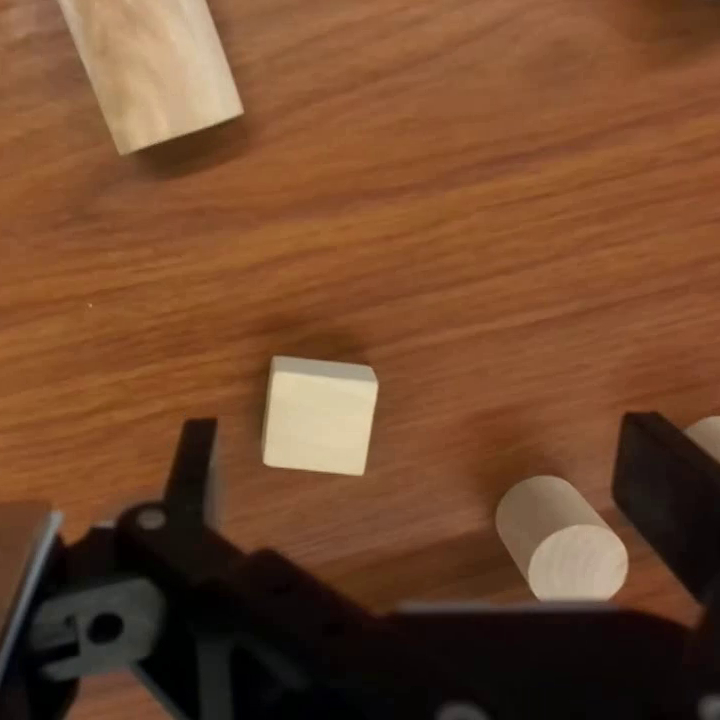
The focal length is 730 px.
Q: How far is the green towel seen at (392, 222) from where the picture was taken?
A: I can't find the green towel in this picture.
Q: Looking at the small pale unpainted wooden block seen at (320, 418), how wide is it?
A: I'd put it at 3.0 cm.
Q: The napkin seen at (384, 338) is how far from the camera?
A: I can't find the napkin in this picture.
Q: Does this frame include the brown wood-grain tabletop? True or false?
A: true
